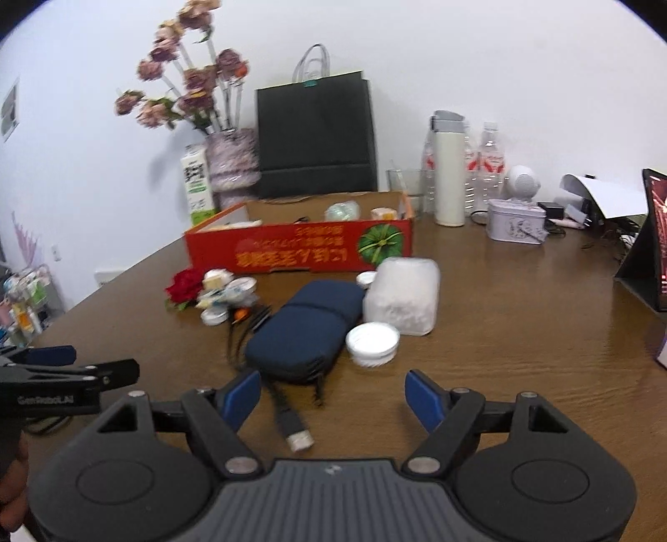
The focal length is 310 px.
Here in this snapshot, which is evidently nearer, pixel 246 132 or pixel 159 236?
pixel 246 132

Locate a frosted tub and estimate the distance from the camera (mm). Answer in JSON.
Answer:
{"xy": [402, 294], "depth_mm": 268}

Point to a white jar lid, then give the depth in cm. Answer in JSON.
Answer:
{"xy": [372, 344], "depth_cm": 24.1}

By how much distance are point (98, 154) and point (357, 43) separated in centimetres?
98.1

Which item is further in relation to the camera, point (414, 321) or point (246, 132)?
point (246, 132)

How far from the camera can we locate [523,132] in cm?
55.2

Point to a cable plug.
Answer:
(298, 436)

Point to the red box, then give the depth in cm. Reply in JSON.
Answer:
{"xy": [300, 250], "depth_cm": 39.9}

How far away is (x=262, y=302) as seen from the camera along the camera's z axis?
35.3 cm

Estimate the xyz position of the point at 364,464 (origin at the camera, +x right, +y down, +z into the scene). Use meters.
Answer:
(0.006, 0.033, 0.056)

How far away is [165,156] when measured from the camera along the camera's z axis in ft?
2.559

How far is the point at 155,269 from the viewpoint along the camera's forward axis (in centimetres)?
51.3

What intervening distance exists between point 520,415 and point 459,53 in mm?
770

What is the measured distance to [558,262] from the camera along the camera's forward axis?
15.45 inches

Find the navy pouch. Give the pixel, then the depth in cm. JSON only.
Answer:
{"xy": [304, 329], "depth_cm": 24.3}

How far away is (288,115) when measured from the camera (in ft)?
1.888

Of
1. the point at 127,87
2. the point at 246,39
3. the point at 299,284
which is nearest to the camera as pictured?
the point at 299,284

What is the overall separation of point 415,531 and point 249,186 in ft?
2.405

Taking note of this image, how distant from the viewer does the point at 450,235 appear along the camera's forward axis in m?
0.526

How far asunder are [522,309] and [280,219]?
0.480 metres

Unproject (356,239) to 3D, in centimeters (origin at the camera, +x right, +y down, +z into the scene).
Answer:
(2.7, -7.6, 38.1)

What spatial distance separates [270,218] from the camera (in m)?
0.613
